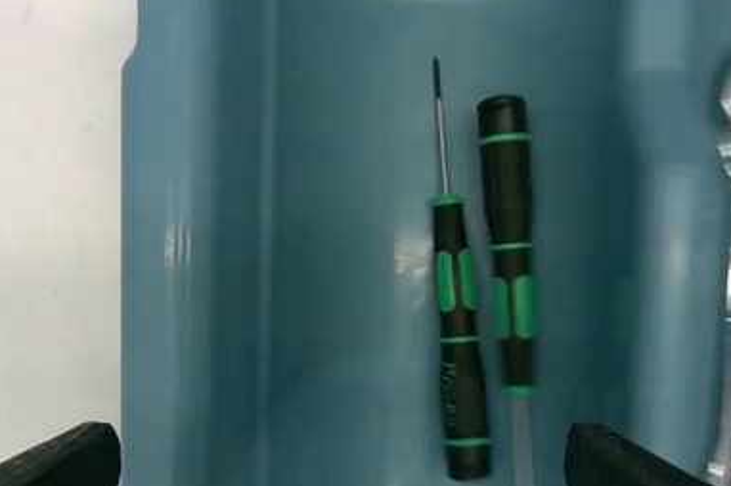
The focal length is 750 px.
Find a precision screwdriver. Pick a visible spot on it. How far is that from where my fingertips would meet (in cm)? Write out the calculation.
Where the fingertips would meet: at (338, 439), depth: about 14.9 cm
Precision screwdriver: at (464, 389), depth: about 26.1 cm
Ahead = object depth - fingertip depth = 26.1 - 14.9 = 11.2 cm
Right of the fingertips: about 3.9 cm
Down from the fingertips: about -0.5 cm
Total distance = sqrt(ahead^2 + right^2 + down^2) = sqrt(11.2^2 + 3.9^2 + (-0.5)^2) = 11.9 cm
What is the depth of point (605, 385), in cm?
21.6
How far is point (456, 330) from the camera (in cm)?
26.1
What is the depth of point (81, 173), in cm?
28.0
